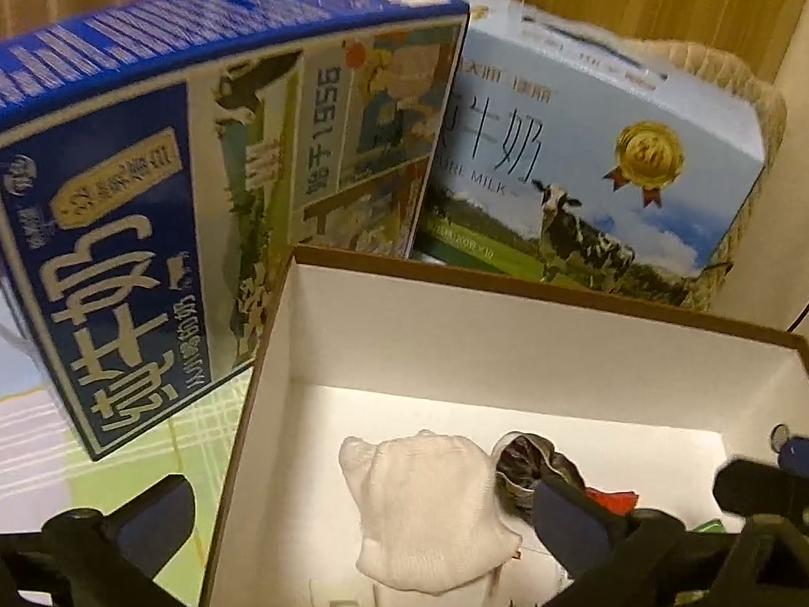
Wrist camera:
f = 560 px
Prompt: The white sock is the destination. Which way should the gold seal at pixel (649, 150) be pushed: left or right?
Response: left

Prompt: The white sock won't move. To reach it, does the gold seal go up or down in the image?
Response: down

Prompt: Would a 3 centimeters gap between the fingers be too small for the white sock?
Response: yes

